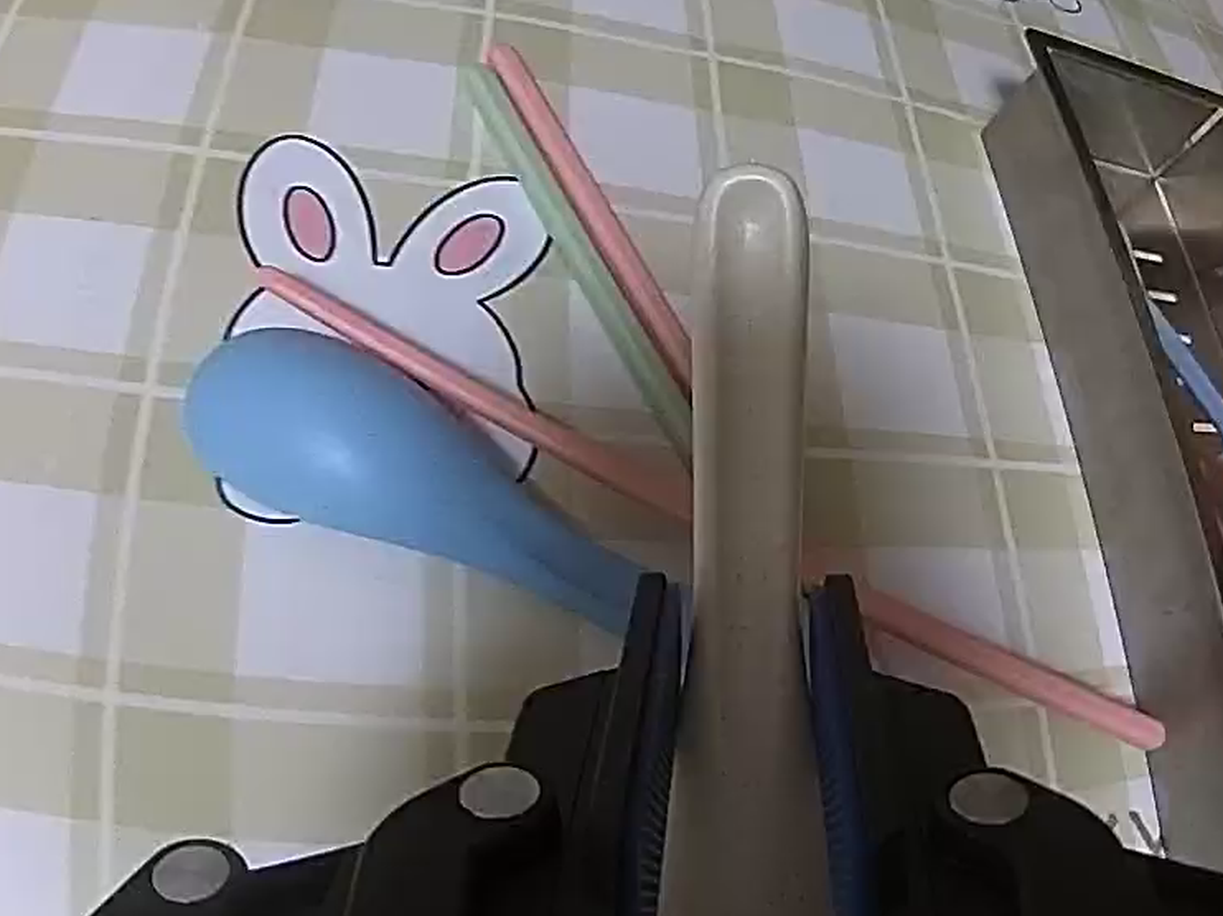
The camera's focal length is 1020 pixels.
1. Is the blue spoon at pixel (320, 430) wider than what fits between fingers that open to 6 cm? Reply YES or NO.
NO
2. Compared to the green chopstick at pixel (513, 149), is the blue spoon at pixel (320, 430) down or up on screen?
down
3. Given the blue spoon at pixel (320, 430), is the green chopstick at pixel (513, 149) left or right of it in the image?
right
